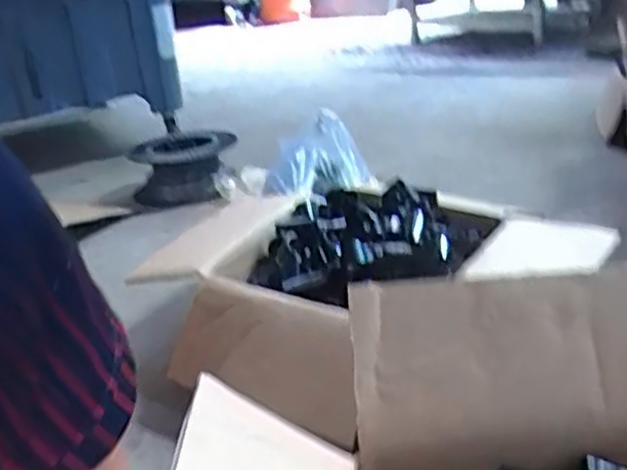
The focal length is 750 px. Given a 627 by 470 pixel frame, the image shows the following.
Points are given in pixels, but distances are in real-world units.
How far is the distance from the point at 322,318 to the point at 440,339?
0.744 ft

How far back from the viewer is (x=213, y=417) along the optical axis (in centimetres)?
53.0

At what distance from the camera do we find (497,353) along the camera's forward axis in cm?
59.3

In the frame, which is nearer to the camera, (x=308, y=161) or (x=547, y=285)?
(x=547, y=285)

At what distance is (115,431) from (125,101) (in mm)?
1993

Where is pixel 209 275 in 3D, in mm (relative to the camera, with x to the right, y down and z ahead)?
(-130, 50, 928)

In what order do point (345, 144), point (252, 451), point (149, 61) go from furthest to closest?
point (149, 61) → point (345, 144) → point (252, 451)

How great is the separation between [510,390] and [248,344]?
0.346m

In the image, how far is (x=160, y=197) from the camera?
68.09 inches

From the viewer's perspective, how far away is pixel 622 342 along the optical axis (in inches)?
24.30

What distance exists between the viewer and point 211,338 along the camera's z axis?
87.0cm

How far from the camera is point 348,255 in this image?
36.53 inches

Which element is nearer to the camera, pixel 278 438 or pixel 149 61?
pixel 278 438

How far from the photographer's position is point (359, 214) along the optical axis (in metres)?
1.035

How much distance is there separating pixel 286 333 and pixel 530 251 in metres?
0.393

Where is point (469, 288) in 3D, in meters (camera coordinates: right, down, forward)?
(0.129, 0.044, 0.620)

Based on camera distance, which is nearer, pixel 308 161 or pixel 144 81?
pixel 308 161

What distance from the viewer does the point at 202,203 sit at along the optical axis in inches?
65.73

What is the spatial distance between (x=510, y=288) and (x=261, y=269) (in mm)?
470

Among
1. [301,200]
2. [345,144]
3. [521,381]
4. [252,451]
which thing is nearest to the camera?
[252,451]

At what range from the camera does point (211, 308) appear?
0.881m

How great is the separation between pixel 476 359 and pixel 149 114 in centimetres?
175.5

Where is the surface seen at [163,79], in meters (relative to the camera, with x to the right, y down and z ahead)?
(-0.433, -0.449, 2.142)
